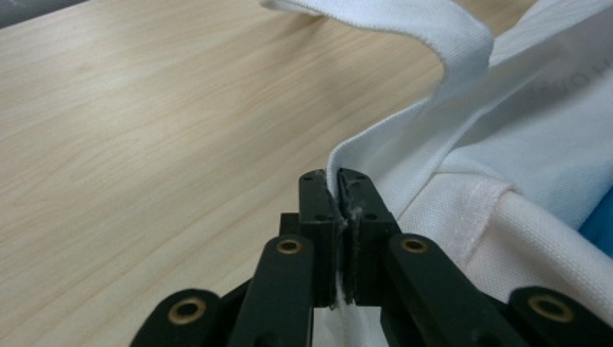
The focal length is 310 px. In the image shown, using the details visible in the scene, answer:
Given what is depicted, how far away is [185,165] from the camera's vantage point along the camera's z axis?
0.533ft

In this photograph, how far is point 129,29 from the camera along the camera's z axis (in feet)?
0.753

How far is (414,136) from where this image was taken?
6.44 inches

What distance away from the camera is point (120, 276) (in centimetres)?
13.3

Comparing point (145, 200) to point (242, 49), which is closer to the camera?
point (145, 200)

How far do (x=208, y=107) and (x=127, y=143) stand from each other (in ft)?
0.159

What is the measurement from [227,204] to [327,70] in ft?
0.356

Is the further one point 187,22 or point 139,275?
point 187,22

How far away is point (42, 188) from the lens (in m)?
0.157

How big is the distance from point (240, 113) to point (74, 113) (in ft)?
0.329

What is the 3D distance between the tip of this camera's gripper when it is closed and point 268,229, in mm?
45

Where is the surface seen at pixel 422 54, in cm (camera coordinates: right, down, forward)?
(7.9, -7.9, 20.8)

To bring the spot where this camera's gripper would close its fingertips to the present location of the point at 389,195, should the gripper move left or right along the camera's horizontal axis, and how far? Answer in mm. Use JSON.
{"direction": "right", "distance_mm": 30}

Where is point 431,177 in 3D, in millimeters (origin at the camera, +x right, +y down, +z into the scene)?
(65, 2, 160)

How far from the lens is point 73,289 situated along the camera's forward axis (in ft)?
0.428

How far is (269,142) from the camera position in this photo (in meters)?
0.170

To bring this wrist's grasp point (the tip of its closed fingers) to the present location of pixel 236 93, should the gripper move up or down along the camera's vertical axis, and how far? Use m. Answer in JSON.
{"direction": "up", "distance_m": 0.055}

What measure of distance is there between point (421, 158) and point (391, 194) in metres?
0.029

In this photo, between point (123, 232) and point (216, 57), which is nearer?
point (123, 232)

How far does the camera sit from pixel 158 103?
0.188 m

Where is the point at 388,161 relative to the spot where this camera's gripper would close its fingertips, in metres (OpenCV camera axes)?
(0.032, -0.013, 0.048)

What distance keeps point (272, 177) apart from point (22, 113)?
160 mm

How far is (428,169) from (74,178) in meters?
0.182

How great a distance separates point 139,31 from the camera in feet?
0.749

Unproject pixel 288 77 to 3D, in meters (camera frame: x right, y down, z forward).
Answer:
(-0.010, -0.060, 0.197)
